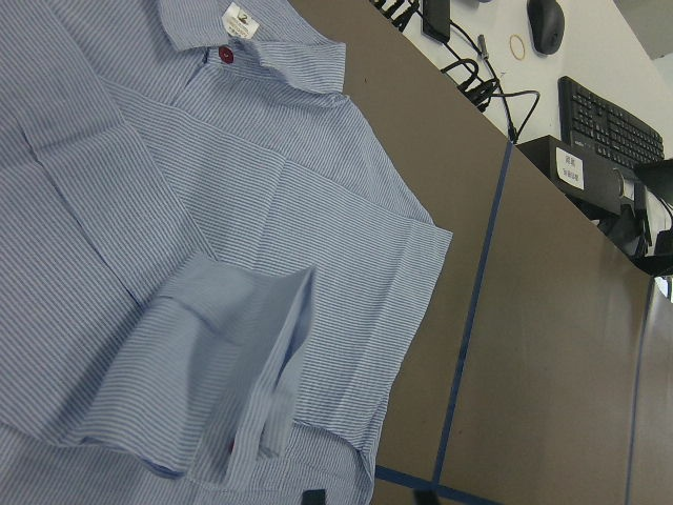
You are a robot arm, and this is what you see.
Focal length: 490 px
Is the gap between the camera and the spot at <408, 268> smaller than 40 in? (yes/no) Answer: Yes
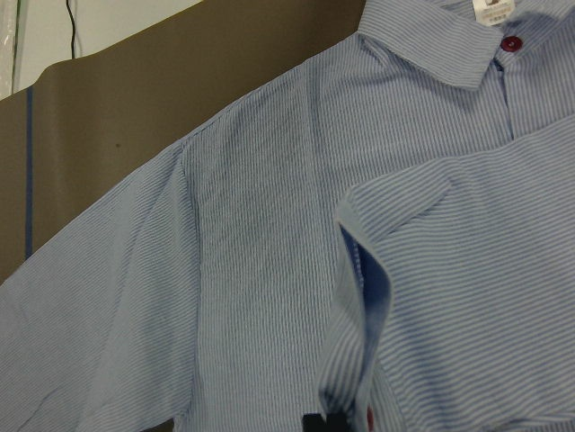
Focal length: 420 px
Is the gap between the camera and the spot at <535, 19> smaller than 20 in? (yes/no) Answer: Yes
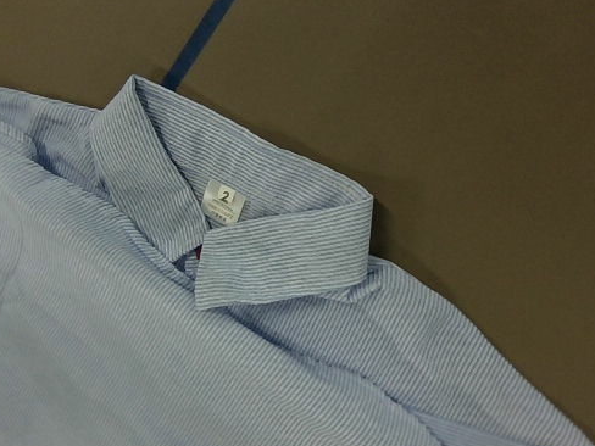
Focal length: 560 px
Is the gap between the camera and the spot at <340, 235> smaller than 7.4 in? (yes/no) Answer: No
